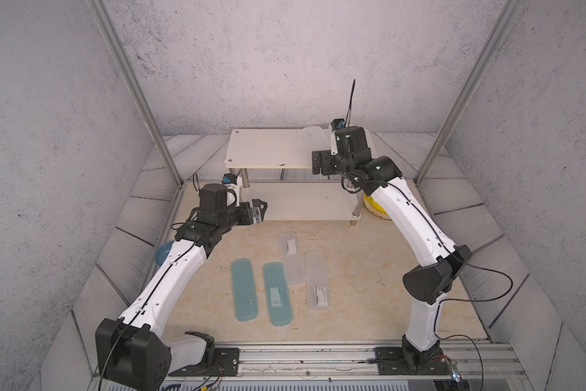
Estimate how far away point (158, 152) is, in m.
1.106
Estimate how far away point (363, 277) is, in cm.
92.4
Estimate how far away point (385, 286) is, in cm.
90.0
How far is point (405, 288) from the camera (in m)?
0.556
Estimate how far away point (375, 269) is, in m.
0.937
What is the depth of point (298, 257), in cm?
96.7
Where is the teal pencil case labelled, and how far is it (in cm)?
(277, 289), 87.6 cm
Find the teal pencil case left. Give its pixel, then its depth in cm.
(246, 304), 84.6 cm
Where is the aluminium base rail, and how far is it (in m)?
(337, 361), 0.759 m
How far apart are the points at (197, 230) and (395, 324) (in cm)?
69.1
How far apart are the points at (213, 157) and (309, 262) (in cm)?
63.6
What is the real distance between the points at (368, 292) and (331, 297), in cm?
13.9
